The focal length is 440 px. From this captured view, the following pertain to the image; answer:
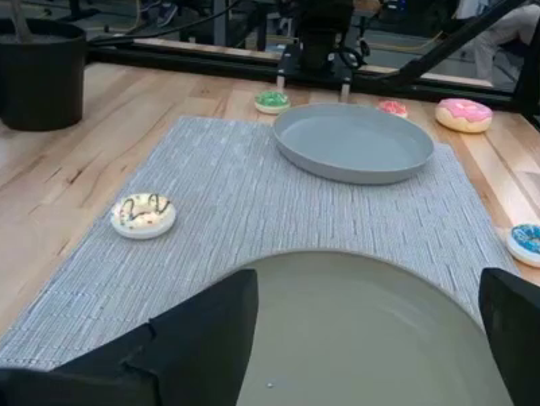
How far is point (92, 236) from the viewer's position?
1.221 feet

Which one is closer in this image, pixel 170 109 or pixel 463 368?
pixel 463 368

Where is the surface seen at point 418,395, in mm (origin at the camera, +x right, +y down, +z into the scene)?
(87, 113, 243)

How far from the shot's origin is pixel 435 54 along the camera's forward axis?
681 mm

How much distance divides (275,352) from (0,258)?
0.719 feet

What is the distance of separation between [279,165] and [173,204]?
0.15 meters

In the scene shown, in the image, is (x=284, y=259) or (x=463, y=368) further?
(x=284, y=259)

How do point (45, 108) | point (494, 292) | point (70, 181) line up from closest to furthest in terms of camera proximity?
1. point (494, 292)
2. point (70, 181)
3. point (45, 108)

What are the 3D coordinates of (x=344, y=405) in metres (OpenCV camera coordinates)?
(0.042, 0.114, 0.239)

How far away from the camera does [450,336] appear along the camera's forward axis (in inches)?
10.66

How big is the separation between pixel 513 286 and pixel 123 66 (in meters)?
0.77

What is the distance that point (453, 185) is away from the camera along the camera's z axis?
0.47 meters

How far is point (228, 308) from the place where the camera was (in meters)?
0.09

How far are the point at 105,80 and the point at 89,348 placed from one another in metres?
0.51

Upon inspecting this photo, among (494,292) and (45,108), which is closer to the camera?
(494,292)

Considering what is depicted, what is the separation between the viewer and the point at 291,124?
1.876 feet

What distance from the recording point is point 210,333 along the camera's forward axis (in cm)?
7.7

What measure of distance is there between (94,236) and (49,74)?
0.23 metres

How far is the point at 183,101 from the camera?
0.64m

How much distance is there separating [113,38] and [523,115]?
0.73 metres

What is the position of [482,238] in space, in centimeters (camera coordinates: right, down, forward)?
(20.2, 3.3, 38.9)

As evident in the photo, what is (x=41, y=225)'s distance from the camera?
1.254ft

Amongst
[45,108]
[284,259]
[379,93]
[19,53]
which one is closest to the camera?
[284,259]
